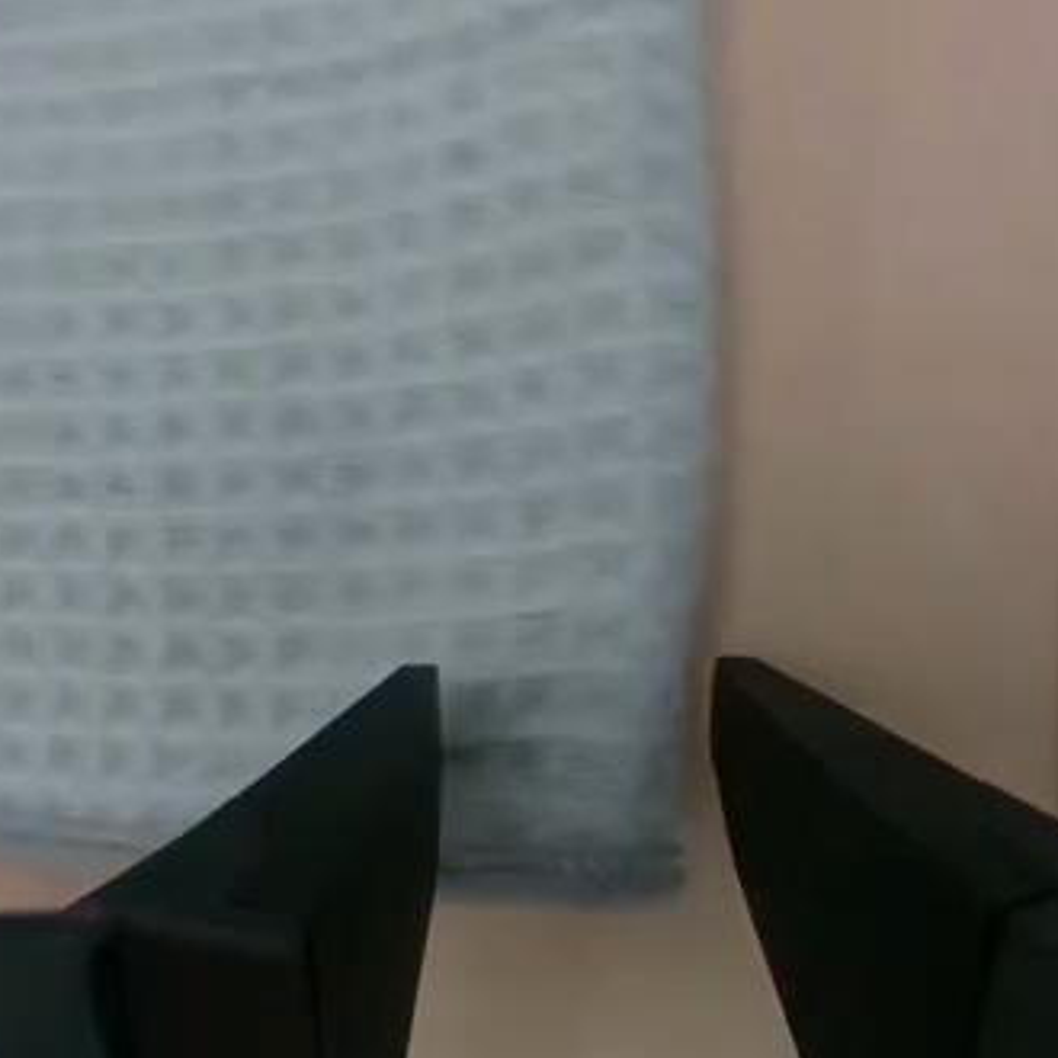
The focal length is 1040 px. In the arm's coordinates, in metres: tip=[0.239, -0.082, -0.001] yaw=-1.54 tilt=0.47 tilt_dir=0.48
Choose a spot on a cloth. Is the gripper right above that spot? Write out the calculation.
Cloth: pixel (97, 344)
Where the gripper would land: (579, 701)
Error right in the image ~ -0.062 m
Error up in the image ~ 0.044 m
Image right, in the arm's axes = (cos(yaw), sin(yaw)) = (cos(-1.54), sin(-1.54)) = (0.031, -1.000)
Image up, in the arm's axes = (-sin(yaw), cos(yaw)) = (1.000, 0.031)
Move = error right * image right + error up * image up = -0.062 * (0.031, -1.000) + 0.044 * (1.000, 0.031) = (0.042, 0.063) m
Goal = tip + move = (0.239, -0.082) + (0.042, 0.063) = (0.281, -0.019) m
Distance to move = sqrt(0.042**2 + 0.063**2) = 0.076 m
Lined up (within 0.02 m)? 0.076 >= 0.02, so no
